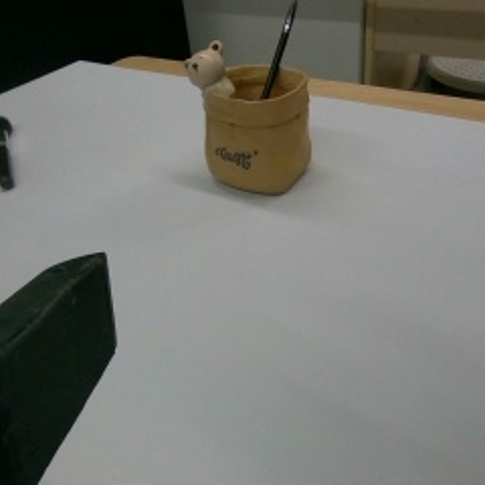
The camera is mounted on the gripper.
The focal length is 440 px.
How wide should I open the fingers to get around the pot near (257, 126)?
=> 75 millimeters
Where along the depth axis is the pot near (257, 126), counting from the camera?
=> 300 millimeters
